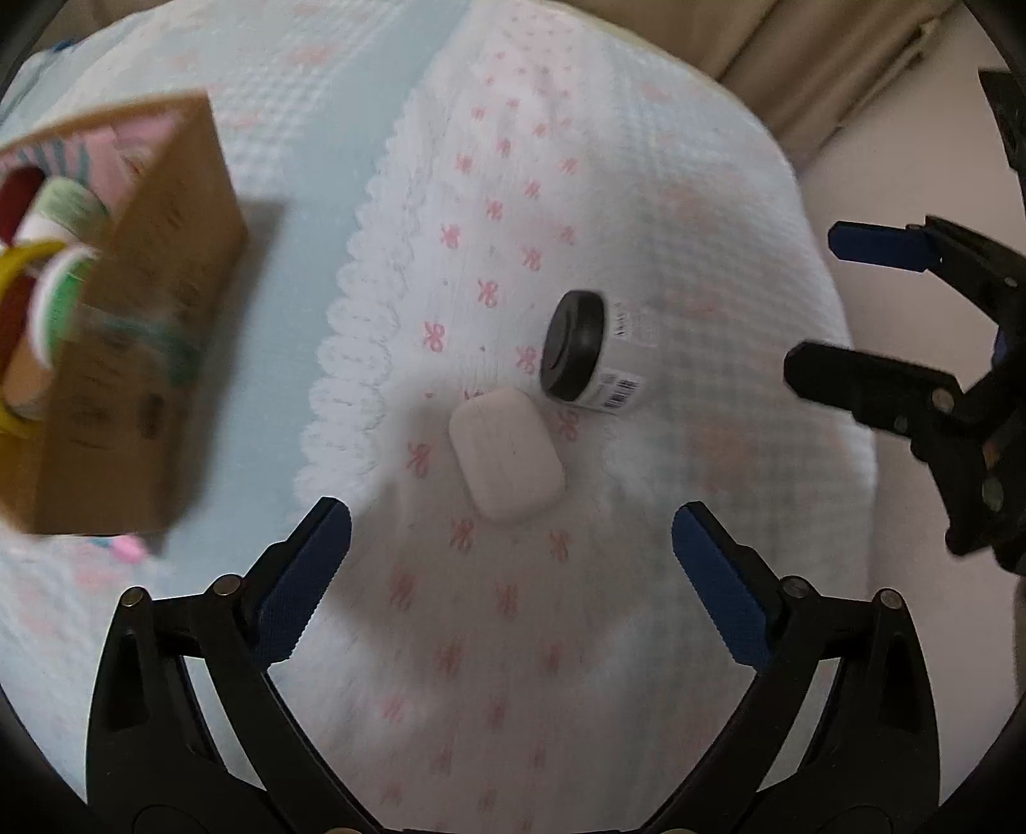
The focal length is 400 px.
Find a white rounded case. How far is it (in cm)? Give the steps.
Location: (507, 469)
Edges: (462, 472), (551, 438)
Apparent size = √((551 - 462)² + (472 - 438)²) = 95 px
Actual size ≈ 5.0 cm
Distance from the camera = focal length × actual size / apparent size = 400 × 5.0 / 95 = 21.1 cm
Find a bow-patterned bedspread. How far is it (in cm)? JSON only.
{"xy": [513, 642], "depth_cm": 19.0}
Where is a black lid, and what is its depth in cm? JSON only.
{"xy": [581, 350], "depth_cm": 17.6}
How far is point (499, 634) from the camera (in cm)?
18.9
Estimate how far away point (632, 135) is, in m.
0.352
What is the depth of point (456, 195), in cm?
25.8
